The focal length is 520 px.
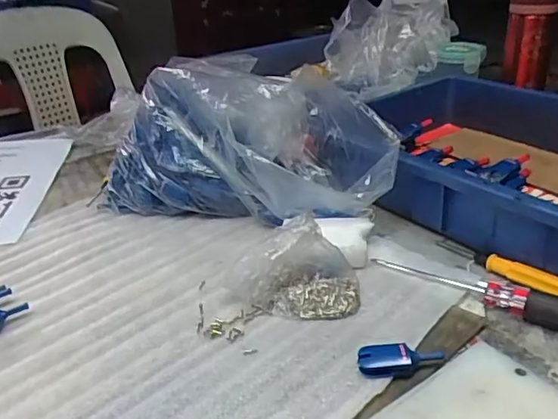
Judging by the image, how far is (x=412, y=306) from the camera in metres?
0.42

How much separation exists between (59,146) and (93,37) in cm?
60.6

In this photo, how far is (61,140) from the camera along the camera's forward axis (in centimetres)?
76.9

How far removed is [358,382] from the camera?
1.153ft

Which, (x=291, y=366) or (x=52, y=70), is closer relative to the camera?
(x=291, y=366)

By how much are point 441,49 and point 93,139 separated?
20.88 inches

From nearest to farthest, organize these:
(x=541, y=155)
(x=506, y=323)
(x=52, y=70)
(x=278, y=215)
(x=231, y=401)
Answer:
(x=231, y=401) < (x=506, y=323) < (x=278, y=215) < (x=541, y=155) < (x=52, y=70)

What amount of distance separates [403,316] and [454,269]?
8.7 cm

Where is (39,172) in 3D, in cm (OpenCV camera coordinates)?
(-32.1, -5.0, 70.2)

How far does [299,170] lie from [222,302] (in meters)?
0.22

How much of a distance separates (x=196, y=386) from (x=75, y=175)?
43.1 centimetres

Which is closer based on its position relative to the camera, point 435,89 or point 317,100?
point 317,100

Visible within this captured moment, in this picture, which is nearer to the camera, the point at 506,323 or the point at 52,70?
the point at 506,323

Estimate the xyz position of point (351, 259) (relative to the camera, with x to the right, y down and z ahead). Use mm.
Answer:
(63, 44, 459)

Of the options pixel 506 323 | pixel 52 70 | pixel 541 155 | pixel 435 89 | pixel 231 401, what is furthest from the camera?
pixel 52 70

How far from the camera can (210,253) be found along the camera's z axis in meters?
0.51

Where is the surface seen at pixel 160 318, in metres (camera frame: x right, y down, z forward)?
(-0.095, 0.088, 0.419)

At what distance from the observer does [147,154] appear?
0.57 meters

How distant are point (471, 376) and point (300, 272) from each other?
0.15 m

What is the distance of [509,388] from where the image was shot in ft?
1.10

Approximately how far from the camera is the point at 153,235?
0.54 m

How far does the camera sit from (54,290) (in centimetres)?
46.4

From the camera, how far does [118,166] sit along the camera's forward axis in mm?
592
